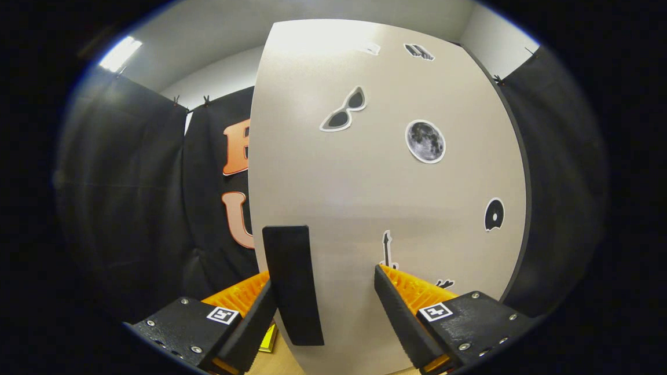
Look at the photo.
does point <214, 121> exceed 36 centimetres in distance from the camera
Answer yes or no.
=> Yes.
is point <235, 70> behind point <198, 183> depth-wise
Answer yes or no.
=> Yes.
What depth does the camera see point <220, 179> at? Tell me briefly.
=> Close to 72.0 centimetres.
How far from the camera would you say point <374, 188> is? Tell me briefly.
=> Roughly 15.4 centimetres from the viewpoint.
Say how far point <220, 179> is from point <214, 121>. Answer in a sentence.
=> My estimate is 37.4 centimetres.
